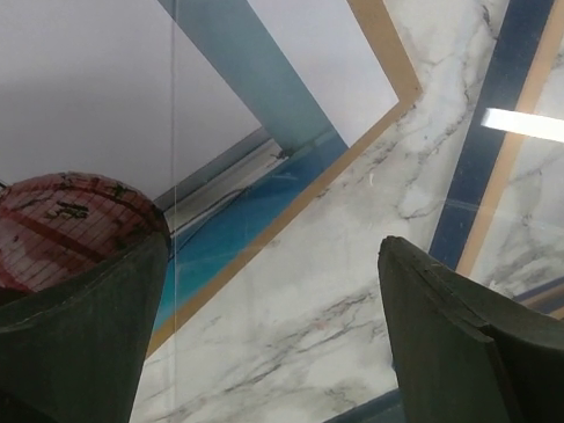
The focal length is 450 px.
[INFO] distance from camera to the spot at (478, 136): 21 centimetres
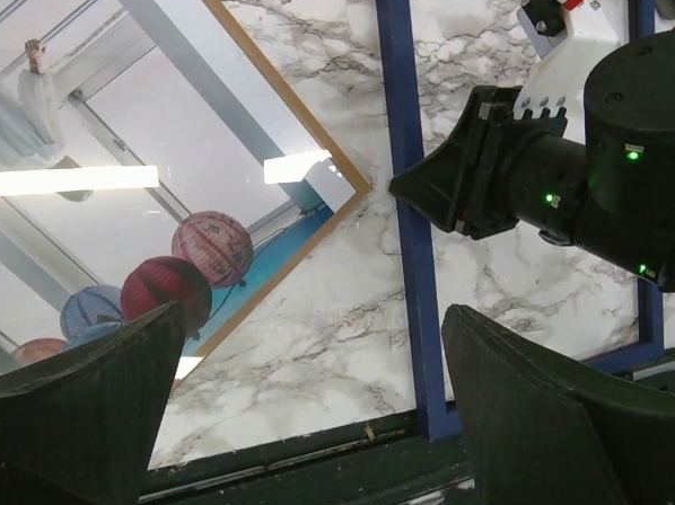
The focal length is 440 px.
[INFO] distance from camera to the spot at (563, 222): 26 centimetres
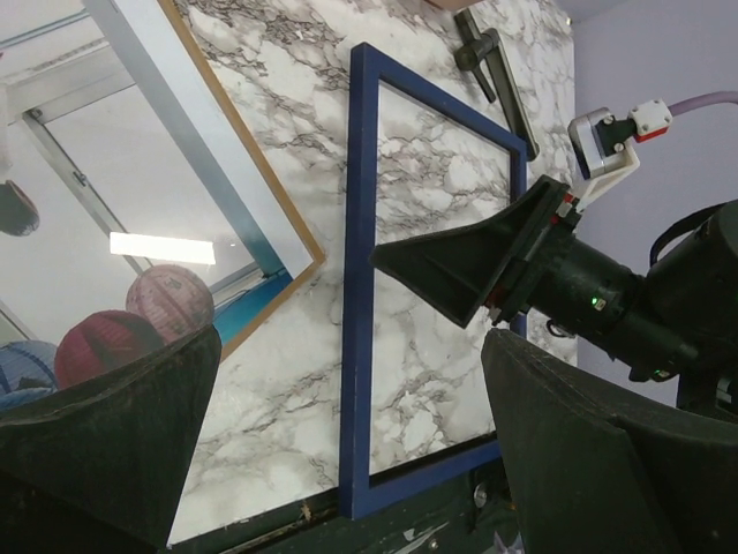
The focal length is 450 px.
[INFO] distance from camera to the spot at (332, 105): 42 centimetres
